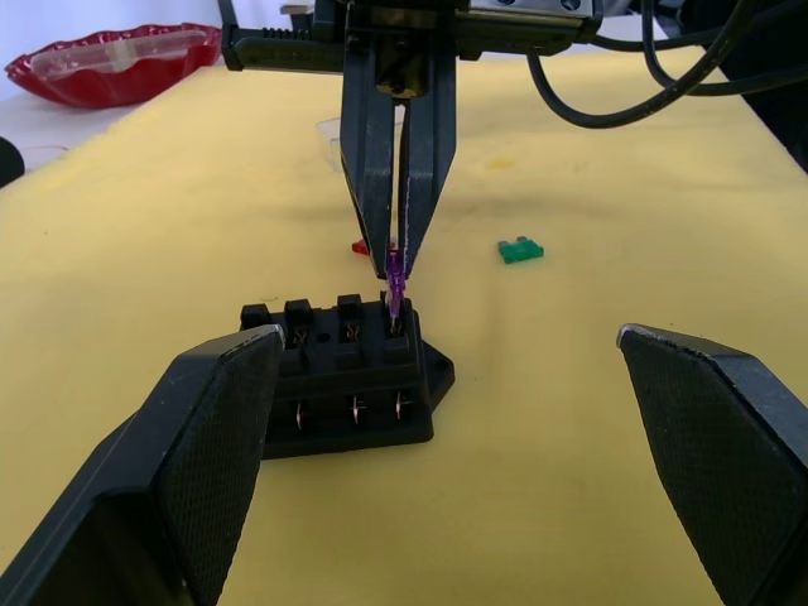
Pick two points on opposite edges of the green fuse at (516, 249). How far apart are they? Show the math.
Real span: about 1.8 cm
Opposite edges: (500, 252), (538, 245)
Span in pixels = sqrt((538 - 500)^2 + (252 - 245)^2) = 39 px
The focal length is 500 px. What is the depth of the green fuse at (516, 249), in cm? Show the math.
Distance from the camera = focal length * real span / span in pixels = 500 * 1.8 / 39 = 23.1 cm
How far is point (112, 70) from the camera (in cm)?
56.2
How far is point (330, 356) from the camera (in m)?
0.157
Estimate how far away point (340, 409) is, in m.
0.159
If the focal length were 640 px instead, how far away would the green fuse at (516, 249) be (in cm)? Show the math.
Distance from the camera = focal length * real span / span in pixels = 640 * 1.8 / 39 = 29.5 cm
